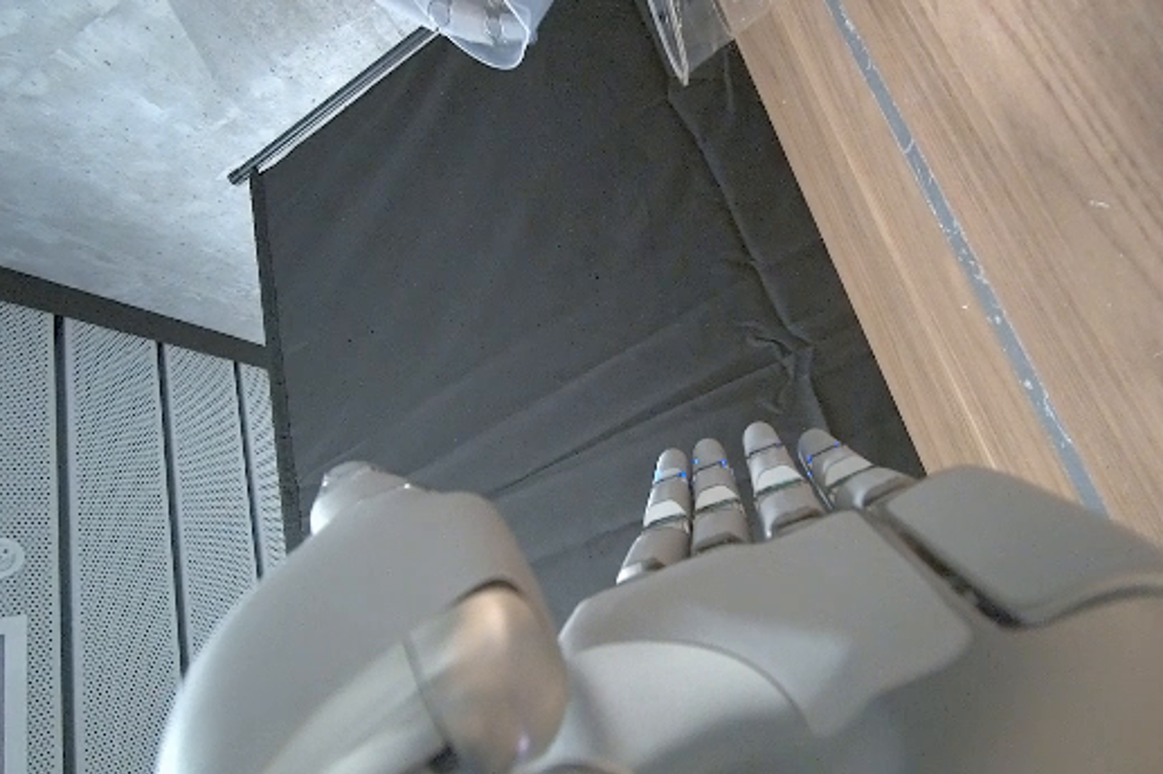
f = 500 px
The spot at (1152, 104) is 0.0 cm above the work surface.
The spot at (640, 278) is 21.9 cm above the work surface.
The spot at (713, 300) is 14.1 cm above the work surface.
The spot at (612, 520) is 34.2 cm above the work surface.
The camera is 14.9 cm above the work surface.
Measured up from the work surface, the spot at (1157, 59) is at 0.0 cm.
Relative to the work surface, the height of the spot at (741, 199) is 6.6 cm.
